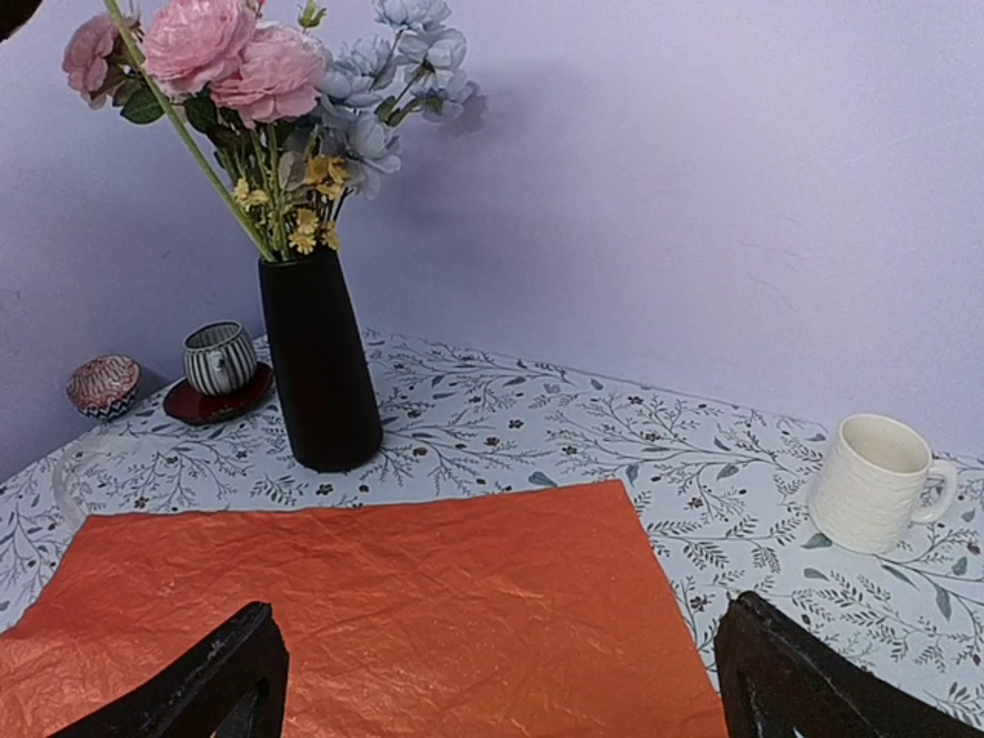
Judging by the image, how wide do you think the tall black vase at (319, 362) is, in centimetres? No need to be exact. 9 cm, roughly.
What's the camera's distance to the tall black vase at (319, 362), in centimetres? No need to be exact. I'd estimate 45 cm.
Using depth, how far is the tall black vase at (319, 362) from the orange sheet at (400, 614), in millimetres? Close to 227 mm.
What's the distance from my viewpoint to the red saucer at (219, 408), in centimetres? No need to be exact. Depth: 59 cm.
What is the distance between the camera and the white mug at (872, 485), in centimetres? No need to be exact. The depth is 33 cm.
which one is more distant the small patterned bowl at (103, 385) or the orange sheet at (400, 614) My answer is the small patterned bowl.
